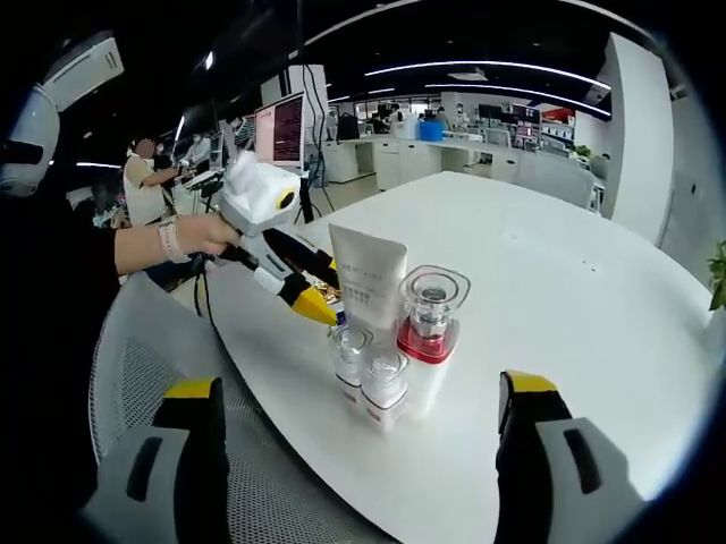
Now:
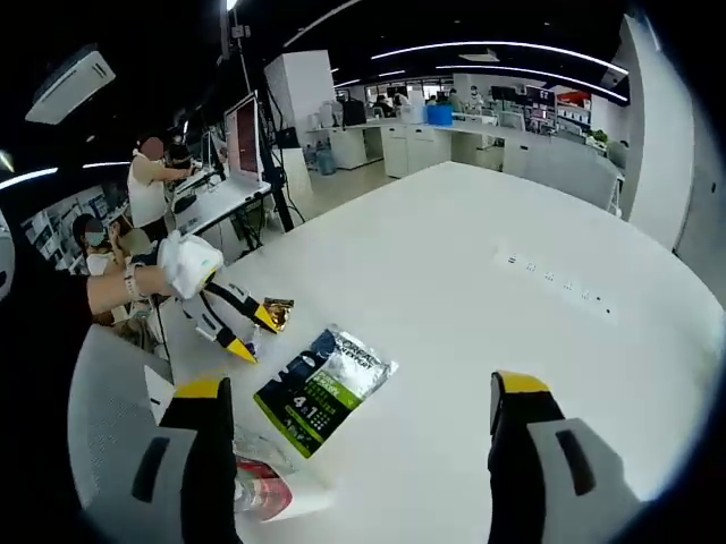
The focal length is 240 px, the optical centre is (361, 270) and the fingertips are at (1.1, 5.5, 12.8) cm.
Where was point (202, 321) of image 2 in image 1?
[267, 261]
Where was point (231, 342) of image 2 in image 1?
[305, 290]
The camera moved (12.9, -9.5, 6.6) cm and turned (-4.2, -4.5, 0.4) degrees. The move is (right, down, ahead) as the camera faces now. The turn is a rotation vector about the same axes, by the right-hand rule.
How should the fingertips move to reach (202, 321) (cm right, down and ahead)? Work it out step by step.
In image 1: (267, 261)
Lens distortion: too large to triangulate
Depth ~ 26.2 cm
Right of the camera ~ -21.0 cm
Down from the camera ~ 6.7 cm
Offset = (right, down, depth) - fingertips = (-21.0, 6.7, 26.2) - (1.1, 5.5, 12.8) = (-22.1, 1.2, 13.4) cm
Is that point where the fingertips would close? no
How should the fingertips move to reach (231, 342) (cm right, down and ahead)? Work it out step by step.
In image 1: (305, 290)
Lens distortion: too large to triangulate
Depth ~ 28.0 cm
Right of the camera ~ -17.5 cm
Down from the camera ~ 9.7 cm
Offset = (right, down, depth) - fingertips = (-17.5, 9.7, 28.0) - (1.1, 5.5, 12.8) = (-18.6, 4.2, 15.2) cm
Is that point where the fingertips would close? no
